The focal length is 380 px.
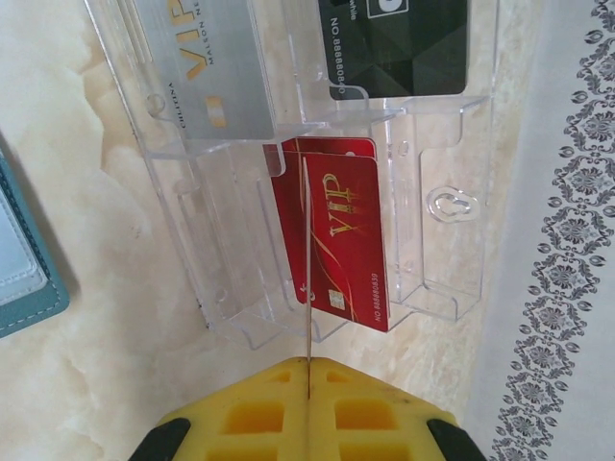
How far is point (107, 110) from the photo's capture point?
142mm

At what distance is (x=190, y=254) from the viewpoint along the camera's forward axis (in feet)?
0.596

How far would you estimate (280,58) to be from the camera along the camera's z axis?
0.188 m

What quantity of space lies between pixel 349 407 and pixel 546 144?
1.574ft

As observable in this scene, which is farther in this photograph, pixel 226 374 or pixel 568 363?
pixel 568 363

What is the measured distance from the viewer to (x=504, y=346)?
53.0cm

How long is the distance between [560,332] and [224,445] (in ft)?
1.784

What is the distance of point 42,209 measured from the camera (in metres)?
0.136

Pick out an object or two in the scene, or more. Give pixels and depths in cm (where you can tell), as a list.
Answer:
- red card (341, 240): 15.6 cm
- clear tray (442, 240)
- silver card (207, 67)
- black card (399, 43)

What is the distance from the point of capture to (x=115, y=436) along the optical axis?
178 mm

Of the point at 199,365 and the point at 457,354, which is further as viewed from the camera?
the point at 457,354

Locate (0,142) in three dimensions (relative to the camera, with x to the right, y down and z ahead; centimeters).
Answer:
(-10.1, -3.0, 12.3)

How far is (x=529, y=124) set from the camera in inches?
17.20

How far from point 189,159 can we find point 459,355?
1.428 feet

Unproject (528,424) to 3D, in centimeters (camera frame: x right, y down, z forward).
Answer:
(31.5, 26.9, 53.2)

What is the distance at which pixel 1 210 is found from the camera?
11.9 cm

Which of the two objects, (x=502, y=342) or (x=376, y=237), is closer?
(x=376, y=237)

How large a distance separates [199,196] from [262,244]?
0.048 metres
